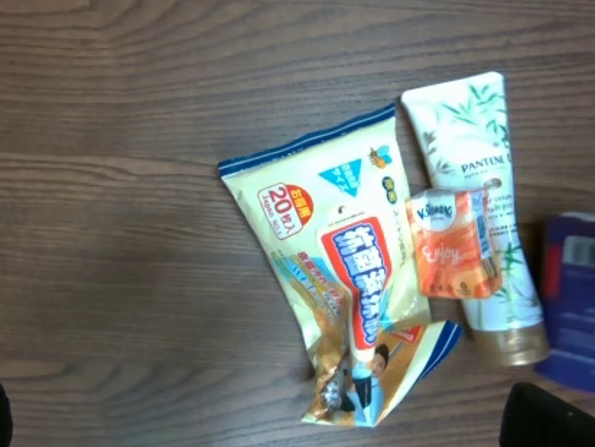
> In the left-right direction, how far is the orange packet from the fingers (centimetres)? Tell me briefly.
Best guess: 14.7 cm to the right.
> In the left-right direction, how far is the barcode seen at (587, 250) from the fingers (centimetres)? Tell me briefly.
Best guess: 22.9 cm to the right.
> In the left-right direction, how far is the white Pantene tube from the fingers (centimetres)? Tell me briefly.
Best guess: 15.4 cm to the right.
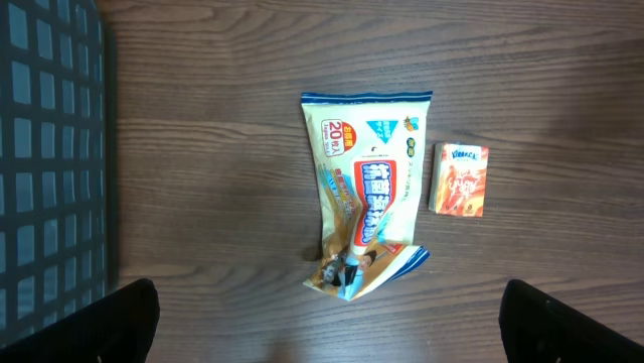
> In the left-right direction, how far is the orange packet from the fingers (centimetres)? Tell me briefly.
Best guess: 14.0 cm to the right.
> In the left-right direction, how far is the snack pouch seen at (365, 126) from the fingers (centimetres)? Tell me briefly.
Best guess: 4.3 cm to the right.
